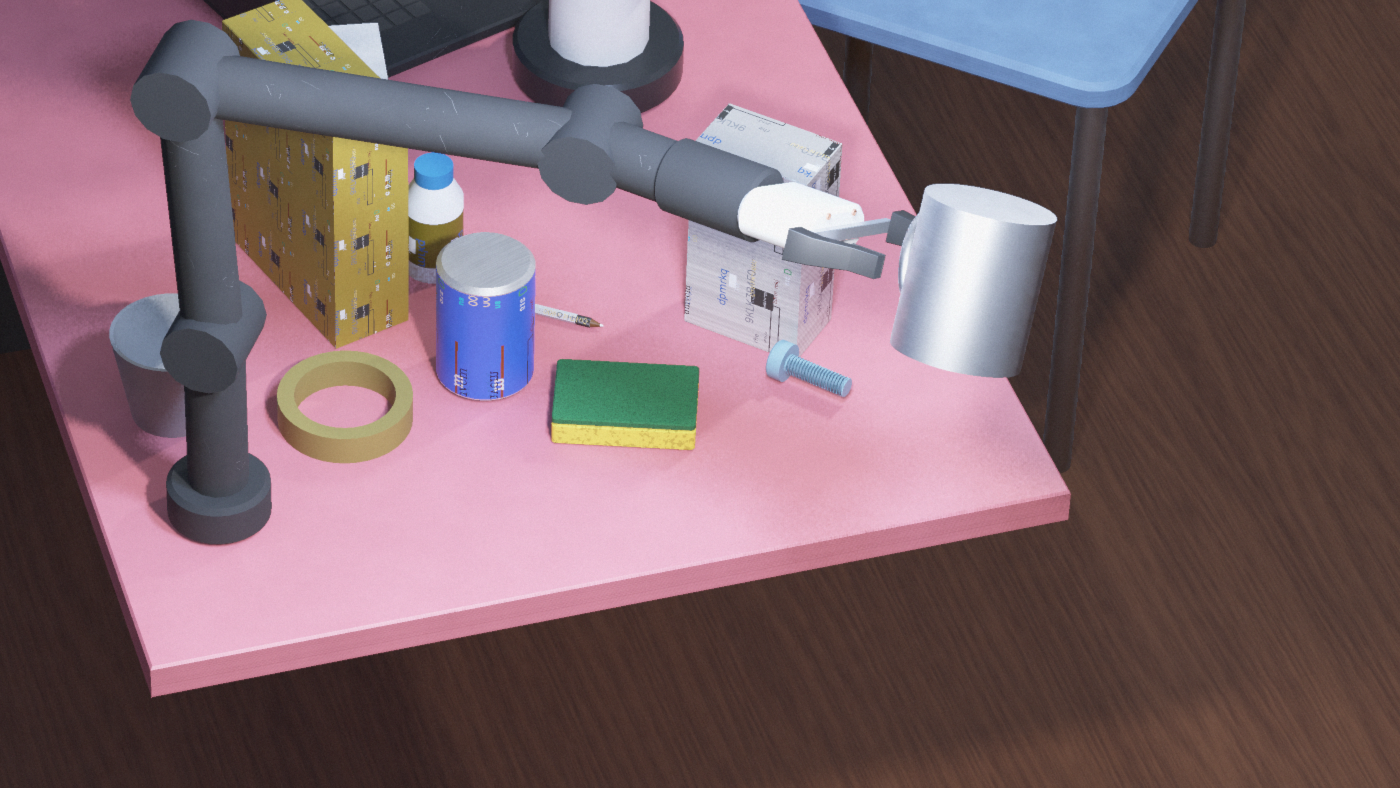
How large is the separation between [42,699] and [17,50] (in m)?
0.691

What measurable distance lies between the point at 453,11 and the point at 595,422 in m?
0.536

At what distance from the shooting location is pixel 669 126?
425.3cm

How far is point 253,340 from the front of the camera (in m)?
3.771

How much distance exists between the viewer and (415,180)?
159.38 inches

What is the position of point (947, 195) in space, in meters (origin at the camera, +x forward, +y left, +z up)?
(3.517, -0.164, 0.132)

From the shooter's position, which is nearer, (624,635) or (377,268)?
(377,268)

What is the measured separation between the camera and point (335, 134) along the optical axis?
364.3cm

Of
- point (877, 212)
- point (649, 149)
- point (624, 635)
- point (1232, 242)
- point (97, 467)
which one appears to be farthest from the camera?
point (1232, 242)

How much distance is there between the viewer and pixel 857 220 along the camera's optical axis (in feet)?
11.829

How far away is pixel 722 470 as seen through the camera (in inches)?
155.09

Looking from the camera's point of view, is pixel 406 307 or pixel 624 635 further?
pixel 624 635

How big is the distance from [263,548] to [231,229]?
273 millimetres

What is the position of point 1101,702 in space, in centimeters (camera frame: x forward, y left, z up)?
(475.9, -36.0, -27.7)

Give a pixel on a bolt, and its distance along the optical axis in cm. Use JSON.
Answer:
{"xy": [803, 369], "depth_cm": 399.9}

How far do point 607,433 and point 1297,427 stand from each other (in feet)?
4.198

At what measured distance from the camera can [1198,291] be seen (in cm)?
520.5

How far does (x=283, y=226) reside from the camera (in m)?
4.031
